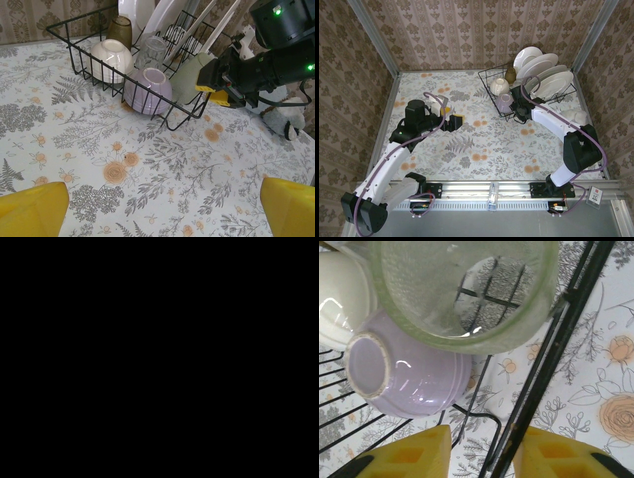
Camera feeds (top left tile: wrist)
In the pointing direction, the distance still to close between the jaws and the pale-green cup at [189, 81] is 16 inches.
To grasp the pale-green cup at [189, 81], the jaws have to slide right.
